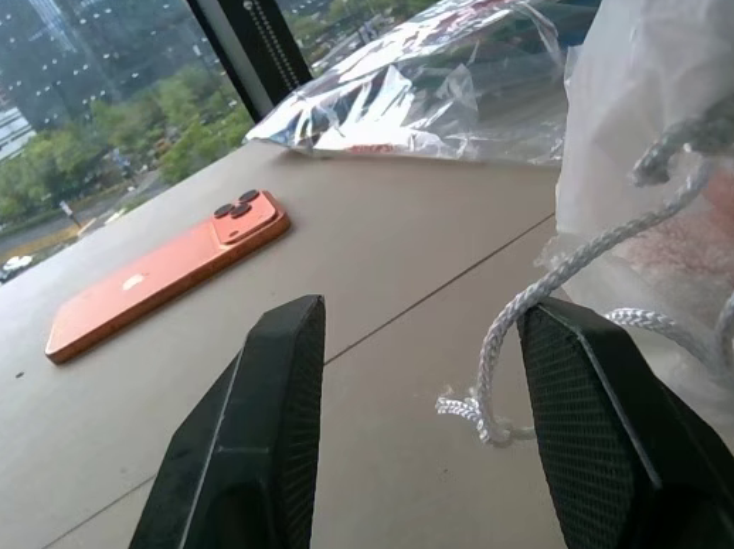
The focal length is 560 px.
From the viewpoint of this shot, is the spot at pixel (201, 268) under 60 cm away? yes
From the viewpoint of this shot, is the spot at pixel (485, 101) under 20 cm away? no
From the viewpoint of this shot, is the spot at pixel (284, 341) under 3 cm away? no
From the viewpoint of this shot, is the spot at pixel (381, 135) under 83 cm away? yes
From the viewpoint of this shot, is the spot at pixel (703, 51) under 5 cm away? no
